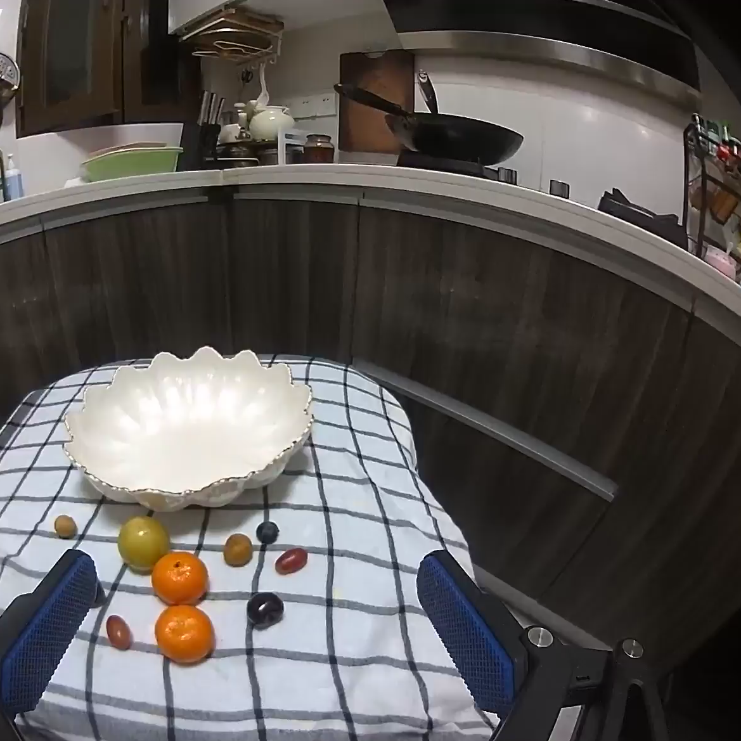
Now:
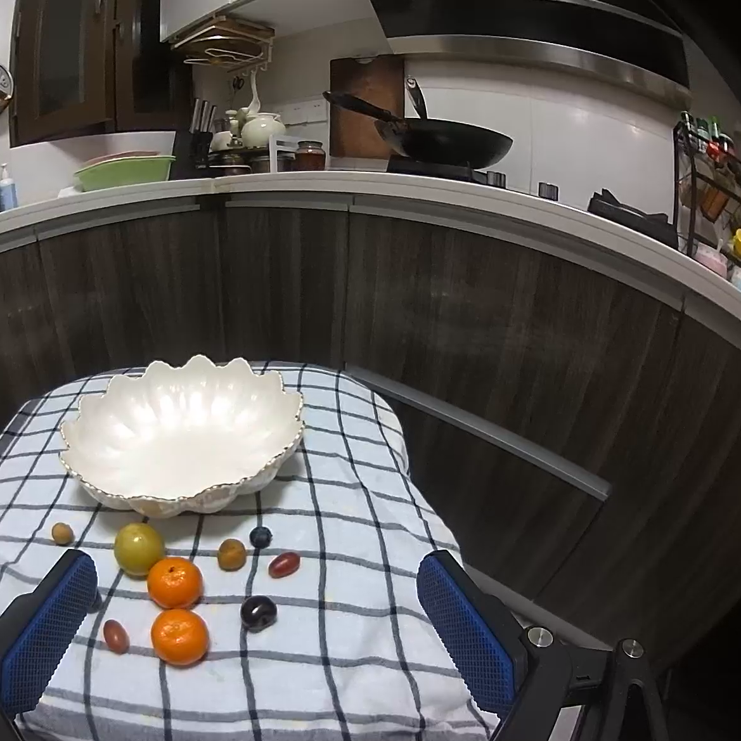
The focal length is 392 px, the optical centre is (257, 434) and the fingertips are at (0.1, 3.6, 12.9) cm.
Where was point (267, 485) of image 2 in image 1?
[275, 479]
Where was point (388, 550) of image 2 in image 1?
[396, 547]
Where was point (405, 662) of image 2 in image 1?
[413, 662]
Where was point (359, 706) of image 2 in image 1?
[366, 706]
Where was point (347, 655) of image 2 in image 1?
[355, 654]
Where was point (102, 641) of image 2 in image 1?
[105, 637]
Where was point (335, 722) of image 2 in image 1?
[342, 723]
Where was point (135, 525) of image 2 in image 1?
[140, 518]
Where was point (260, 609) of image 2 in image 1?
[267, 605]
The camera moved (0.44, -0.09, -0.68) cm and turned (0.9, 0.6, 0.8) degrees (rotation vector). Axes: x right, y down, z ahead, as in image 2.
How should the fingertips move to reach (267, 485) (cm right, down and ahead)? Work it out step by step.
In image 1: (275, 479)
Lens distortion: small
Corrected for the turn = (275, 479) rotated by (-0.9, -0.6, -0.8) degrees = (272, 485)
Disparity in x = 272 - 267 = 5 px, too small to triangulate
Depth ≈ 39.0 cm
Right of the camera = (x - centre x) × depth / focal length = (267 - 257) × 39.0 / 392 = 1.0 cm
Down from the camera = (y - centre y) × depth / focal length = (485 - 434) × 39.0 / 392 = 5.1 cm
From the fingertips = (right, down, depth) - fingertips = (1.0, 5.1, 39.0) - (0.1, 3.6, 12.9) = (0.9, 1.5, 26.1) cm
Between the fingers? no
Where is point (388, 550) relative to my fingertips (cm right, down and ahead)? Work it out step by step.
In image 1: (396, 547)
Lens distortion: small
Corrected for the turn = (396, 547) rotated by (-0.9, -0.6, -0.8) degrees = (394, 551)
Disparity in x = 394 - 388 = 6 px, too small to triangulate
Depth ≈ 34.0 cm
Right of the camera ≈ 12.2 cm
Down from the camera ≈ 10.8 cm
From the fingertips = (right, down, depth) - fingertips = (12.2, 10.8, 34.0) - (0.1, 3.6, 12.9) = (12.1, 7.2, 21.1) cm
Between the fingers? no
